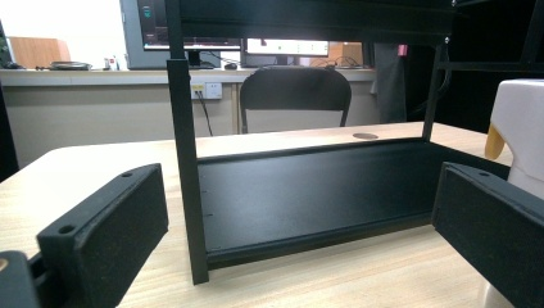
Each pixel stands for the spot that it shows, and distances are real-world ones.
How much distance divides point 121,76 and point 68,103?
269mm

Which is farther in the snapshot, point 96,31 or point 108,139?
point 96,31

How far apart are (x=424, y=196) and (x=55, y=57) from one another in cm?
397.1

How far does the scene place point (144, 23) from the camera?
65.54 inches

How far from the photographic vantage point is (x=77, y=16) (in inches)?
119.71

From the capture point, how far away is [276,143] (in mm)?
478

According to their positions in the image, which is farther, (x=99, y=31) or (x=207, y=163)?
(x=99, y=31)

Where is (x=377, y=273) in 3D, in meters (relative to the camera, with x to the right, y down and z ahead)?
(0.069, 0.078, 0.182)

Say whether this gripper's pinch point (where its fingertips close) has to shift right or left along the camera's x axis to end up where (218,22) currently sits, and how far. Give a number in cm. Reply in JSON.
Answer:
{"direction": "left", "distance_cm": 6.3}

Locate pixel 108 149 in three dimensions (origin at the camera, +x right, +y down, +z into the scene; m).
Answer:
(-0.279, -0.009, 0.473)

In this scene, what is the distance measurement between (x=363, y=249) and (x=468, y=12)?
1513mm

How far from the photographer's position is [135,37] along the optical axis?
5.611 feet

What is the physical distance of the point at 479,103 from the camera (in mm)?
1262

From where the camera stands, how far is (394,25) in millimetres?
349

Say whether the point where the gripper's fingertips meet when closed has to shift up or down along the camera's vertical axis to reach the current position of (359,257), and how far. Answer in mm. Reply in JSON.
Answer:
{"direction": "down", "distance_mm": 66}

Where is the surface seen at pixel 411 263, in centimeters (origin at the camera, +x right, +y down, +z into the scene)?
(9.5, 7.5, 19.0)

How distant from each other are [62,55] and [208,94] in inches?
103.73

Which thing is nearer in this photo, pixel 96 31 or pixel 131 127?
pixel 131 127

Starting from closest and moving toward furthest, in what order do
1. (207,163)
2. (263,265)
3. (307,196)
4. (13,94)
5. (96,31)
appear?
(263,265)
(307,196)
(207,163)
(13,94)
(96,31)

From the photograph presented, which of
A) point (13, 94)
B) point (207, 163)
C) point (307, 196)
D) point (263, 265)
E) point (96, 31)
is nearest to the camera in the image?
point (263, 265)

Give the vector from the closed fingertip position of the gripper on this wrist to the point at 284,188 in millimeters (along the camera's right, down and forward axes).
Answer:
(3, 27, 174)

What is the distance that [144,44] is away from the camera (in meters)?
1.696

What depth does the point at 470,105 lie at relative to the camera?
130.5 centimetres

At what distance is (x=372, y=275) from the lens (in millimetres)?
181

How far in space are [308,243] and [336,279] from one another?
3.1 centimetres

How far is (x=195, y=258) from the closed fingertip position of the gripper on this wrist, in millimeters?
101

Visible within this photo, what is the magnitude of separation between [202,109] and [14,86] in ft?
2.684
